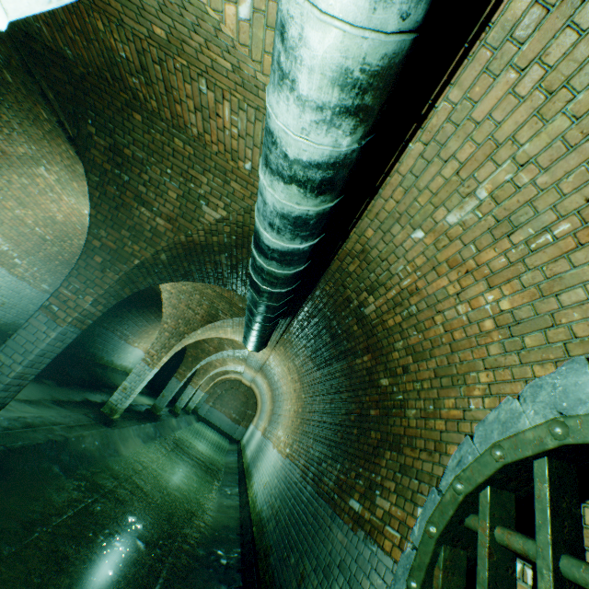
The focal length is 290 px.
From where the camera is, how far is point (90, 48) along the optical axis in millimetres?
3217

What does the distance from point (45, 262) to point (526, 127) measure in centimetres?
1208

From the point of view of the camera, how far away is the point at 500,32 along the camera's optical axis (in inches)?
59.6

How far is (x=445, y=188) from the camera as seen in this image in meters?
2.21

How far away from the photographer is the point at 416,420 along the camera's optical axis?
10.1 feet

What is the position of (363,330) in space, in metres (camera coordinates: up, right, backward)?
(-0.52, 0.98, -4.22)

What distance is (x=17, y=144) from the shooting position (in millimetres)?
6051

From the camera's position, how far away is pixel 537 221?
5.82ft

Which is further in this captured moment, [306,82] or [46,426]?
[46,426]

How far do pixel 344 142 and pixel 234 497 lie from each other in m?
11.3

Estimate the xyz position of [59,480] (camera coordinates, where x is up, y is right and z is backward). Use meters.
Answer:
(-3.17, -4.00, -5.02)

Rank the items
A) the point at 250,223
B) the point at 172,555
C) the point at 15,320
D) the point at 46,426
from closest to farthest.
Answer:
the point at 250,223
the point at 172,555
the point at 46,426
the point at 15,320

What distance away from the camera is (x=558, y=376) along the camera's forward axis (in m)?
1.58

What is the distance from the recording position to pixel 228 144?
10.7 ft

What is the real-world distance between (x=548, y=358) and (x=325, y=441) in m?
4.63

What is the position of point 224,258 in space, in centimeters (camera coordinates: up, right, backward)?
(64, -123, -515)

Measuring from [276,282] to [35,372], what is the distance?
12.8 feet

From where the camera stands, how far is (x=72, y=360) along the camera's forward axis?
44.9 ft

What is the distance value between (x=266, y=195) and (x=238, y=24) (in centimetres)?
117

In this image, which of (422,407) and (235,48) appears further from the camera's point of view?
(422,407)

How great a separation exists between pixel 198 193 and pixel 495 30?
11.2 feet

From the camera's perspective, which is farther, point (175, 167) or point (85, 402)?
point (85, 402)

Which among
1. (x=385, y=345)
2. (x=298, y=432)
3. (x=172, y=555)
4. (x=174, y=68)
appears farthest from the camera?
(x=298, y=432)
